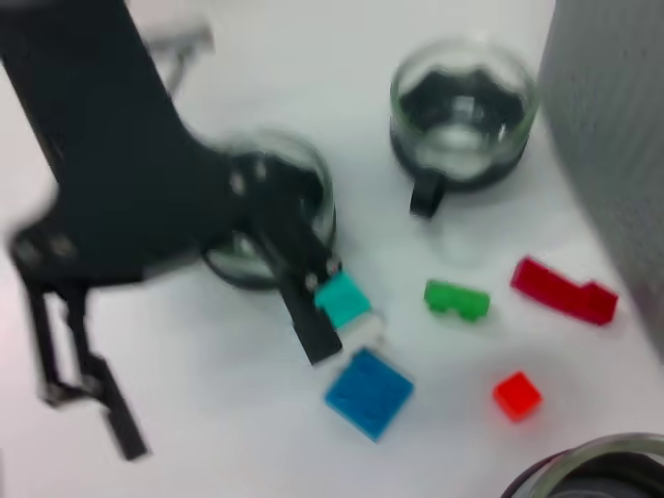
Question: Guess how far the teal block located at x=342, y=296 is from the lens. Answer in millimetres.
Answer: Somewhere near 315 mm.

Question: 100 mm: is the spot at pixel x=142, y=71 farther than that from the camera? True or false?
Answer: true

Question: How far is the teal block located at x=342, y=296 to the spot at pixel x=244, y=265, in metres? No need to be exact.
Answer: Estimated: 0.05 m.

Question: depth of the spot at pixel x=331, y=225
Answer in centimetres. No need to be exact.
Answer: 33 cm from the camera.

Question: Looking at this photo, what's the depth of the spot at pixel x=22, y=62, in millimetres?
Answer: 183 mm from the camera.

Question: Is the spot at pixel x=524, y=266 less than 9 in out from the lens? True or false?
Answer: false

